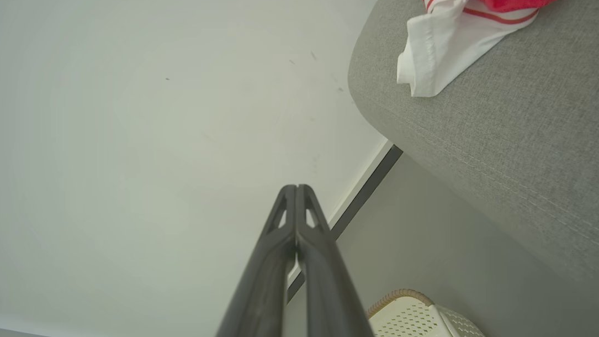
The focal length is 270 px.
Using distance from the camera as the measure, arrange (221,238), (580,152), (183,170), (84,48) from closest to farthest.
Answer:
(580,152) → (84,48) → (183,170) → (221,238)

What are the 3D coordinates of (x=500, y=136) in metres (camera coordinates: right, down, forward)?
(0.138, -0.022, 0.180)

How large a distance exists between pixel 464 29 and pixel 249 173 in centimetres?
55.9

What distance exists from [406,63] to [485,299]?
432 millimetres

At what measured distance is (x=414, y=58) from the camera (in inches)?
8.27

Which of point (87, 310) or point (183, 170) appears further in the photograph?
point (87, 310)

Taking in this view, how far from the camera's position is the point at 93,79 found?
533mm

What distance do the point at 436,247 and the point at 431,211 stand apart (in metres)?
0.082

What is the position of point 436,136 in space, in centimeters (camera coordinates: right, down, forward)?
(12.6, -3.0, 24.4)

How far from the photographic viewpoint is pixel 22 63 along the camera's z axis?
1.633 ft

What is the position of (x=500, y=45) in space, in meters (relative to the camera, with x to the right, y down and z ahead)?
(0.141, -0.087, 0.187)

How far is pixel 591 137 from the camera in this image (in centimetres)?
12.9

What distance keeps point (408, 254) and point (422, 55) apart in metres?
0.513

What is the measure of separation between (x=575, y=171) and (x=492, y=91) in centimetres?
7.8

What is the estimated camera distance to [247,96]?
595 mm

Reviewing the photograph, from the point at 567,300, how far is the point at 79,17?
891 millimetres

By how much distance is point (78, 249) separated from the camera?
2.353 ft

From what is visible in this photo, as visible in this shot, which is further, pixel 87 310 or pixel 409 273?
pixel 87 310

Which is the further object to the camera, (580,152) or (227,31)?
(227,31)

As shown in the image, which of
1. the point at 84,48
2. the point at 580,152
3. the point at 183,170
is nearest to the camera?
the point at 580,152

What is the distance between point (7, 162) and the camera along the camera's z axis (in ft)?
1.882

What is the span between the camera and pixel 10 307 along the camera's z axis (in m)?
0.769

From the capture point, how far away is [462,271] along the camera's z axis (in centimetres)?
48.3
